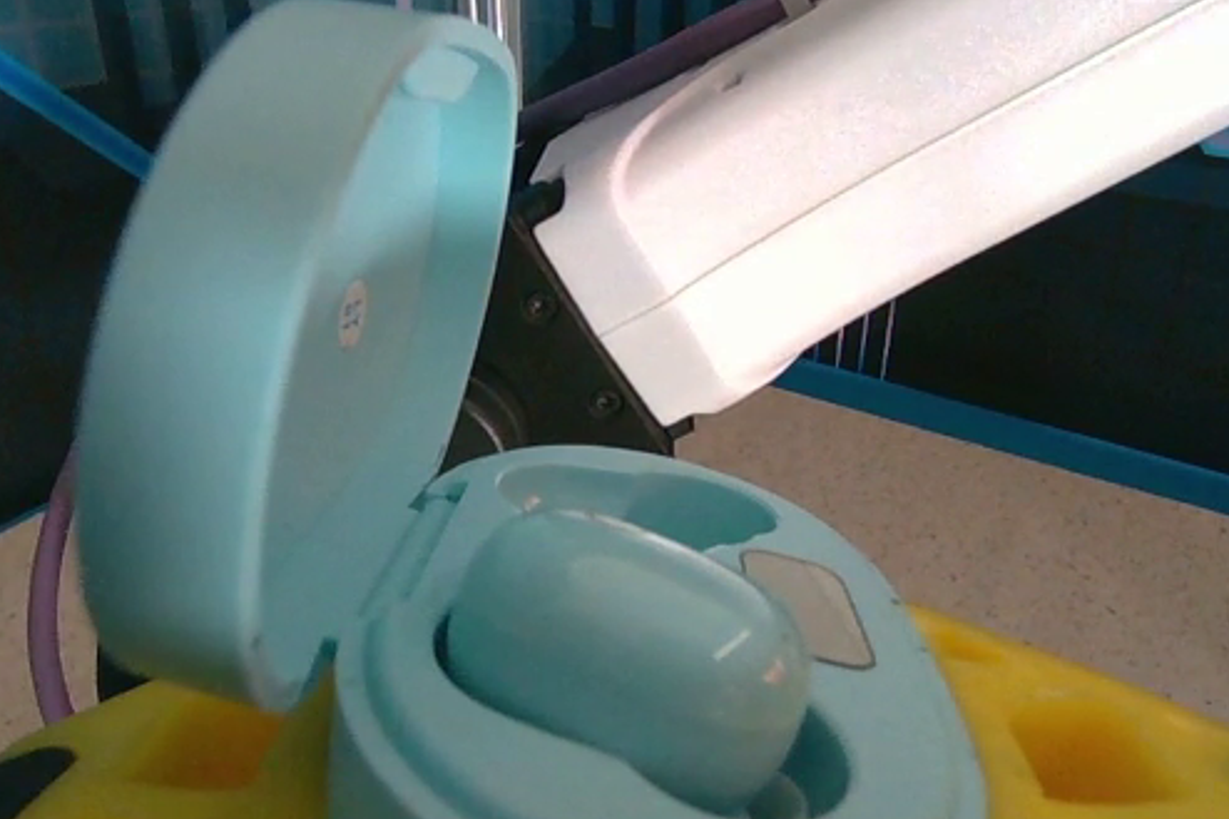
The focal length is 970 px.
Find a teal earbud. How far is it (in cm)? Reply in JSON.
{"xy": [600, 633], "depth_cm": 5.2}
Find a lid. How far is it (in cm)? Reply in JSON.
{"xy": [302, 272], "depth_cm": 4.3}
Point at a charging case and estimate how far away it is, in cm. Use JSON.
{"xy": [319, 192], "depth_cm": 4.3}
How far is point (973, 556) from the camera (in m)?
0.538
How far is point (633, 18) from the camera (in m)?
0.754
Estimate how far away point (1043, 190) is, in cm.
16.9
